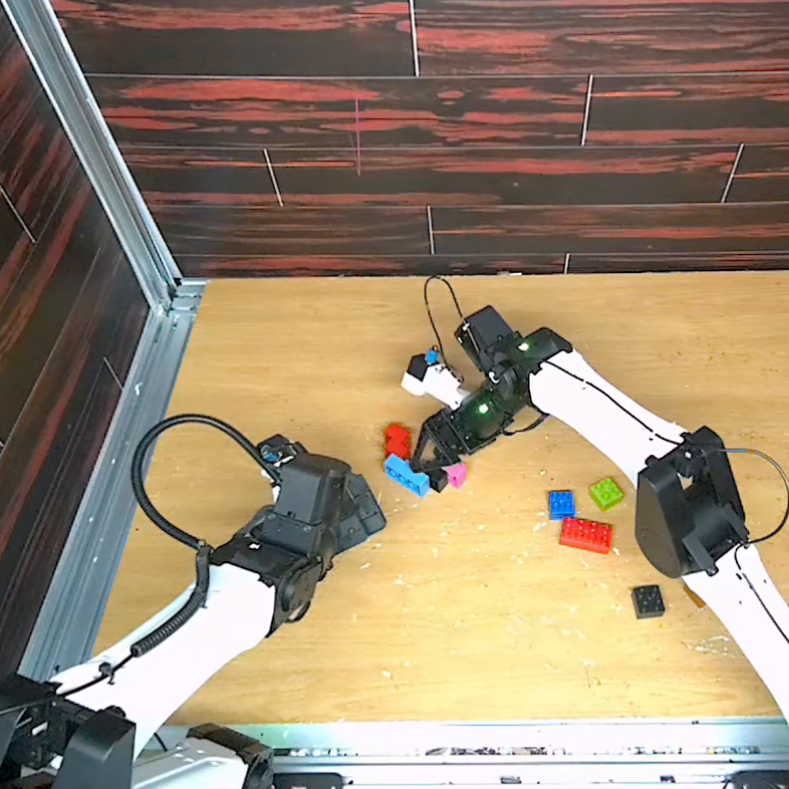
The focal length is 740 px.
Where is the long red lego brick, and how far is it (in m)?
(582, 534), 0.931 m
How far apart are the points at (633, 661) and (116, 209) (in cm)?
95.3
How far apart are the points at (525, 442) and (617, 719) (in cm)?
37.0
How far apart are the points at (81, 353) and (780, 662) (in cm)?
94.9
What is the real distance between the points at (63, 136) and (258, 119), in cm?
26.1
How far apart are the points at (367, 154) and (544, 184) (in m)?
0.26
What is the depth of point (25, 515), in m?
0.90
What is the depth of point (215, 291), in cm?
124.1
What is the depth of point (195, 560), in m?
0.60
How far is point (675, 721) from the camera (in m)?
0.84
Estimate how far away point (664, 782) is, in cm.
78.3
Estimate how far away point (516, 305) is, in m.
1.21
